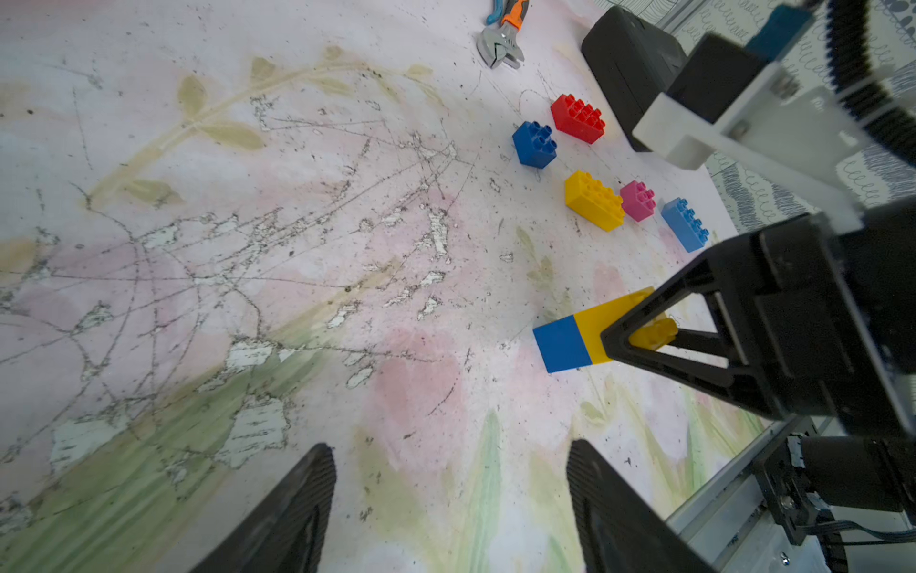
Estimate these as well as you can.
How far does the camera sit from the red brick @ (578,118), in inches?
14.3in

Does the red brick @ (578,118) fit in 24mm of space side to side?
no

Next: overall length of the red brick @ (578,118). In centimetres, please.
7.2cm

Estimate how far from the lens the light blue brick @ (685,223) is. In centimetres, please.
42.3cm

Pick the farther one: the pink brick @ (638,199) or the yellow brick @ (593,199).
the pink brick

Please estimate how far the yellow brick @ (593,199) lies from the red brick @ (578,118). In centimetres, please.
10.8cm

